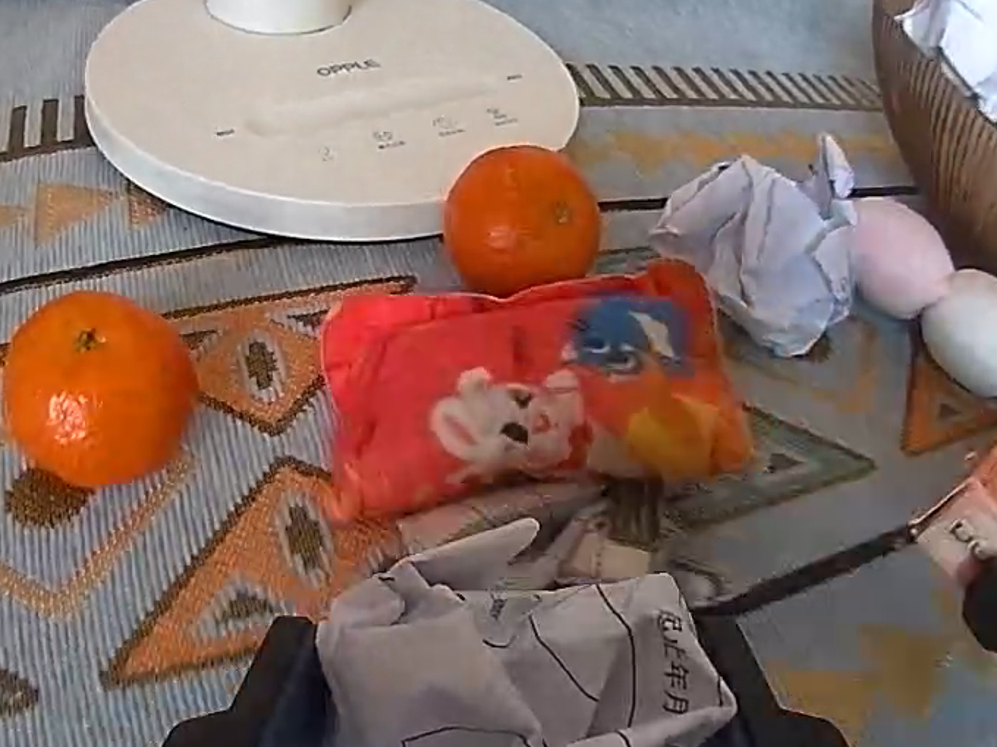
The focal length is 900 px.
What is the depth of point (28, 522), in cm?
16.1
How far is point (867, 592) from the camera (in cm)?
19.4
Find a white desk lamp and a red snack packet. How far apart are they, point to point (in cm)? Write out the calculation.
White desk lamp: at (283, 93), depth ≈ 24.7 cm
Red snack packet: at (453, 397), depth ≈ 16.9 cm
Offset in the image plane ≈ 10.5 cm
Depth offset = 24.7 - 16.9 = 7.8 cm
Straight-line distance = sqrt(offset in the image plane^2 + depth offset^2) = sqrt(10.5^2 + 7.8^2) = 13.1 cm
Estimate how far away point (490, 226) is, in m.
0.207
